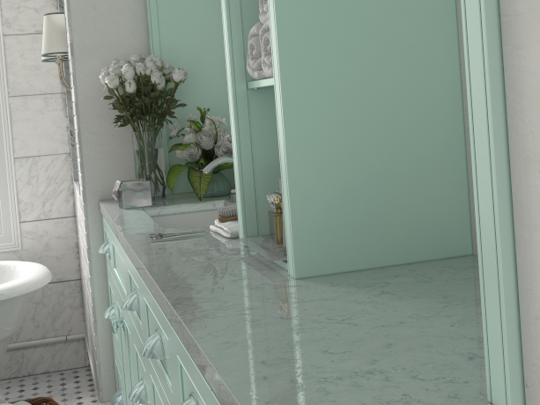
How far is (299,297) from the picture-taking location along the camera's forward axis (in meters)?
1.59

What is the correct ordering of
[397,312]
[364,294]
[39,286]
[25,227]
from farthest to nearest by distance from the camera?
[25,227], [39,286], [364,294], [397,312]

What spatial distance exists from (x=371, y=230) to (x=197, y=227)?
36.1 inches

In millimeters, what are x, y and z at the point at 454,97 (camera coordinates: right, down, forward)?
(430, -245, 1813)

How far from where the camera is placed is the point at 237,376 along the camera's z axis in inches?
45.9

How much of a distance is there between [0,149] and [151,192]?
65.1 inches

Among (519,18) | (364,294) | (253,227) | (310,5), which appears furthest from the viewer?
(253,227)

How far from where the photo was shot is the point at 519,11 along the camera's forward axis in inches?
34.4

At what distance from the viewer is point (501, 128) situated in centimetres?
93

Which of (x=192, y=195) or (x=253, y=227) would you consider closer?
(x=253, y=227)

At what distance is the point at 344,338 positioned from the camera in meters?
1.31

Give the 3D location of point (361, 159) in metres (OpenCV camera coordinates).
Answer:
(0.21, -0.10, 1.76)

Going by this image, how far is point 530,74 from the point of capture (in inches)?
34.2

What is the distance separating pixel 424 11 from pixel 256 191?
69 centimetres

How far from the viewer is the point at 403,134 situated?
178cm

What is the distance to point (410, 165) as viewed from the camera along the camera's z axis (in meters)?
1.80

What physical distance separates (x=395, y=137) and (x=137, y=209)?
5.31 feet

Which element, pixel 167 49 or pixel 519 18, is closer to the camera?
pixel 519 18

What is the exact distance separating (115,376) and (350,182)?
221 centimetres

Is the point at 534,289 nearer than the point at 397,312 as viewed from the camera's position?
Yes

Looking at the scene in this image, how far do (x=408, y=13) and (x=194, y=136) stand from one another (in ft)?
5.68

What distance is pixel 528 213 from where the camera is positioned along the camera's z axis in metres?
0.91

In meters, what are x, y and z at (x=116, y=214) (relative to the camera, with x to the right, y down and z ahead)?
(-0.60, 0.05, 3.05)
